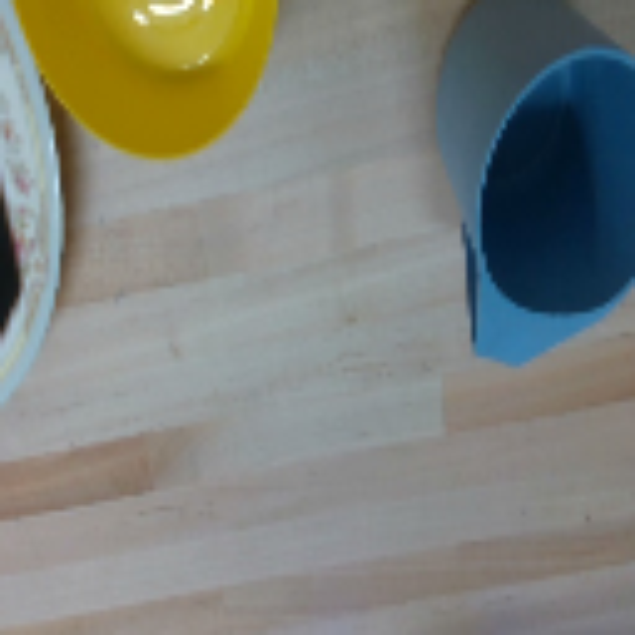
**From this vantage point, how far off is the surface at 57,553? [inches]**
16.7

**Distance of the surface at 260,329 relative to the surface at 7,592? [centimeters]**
24.4

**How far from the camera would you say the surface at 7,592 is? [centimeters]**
43.8

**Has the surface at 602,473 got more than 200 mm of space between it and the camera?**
yes

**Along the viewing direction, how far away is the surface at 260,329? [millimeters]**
366

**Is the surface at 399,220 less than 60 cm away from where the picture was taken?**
yes

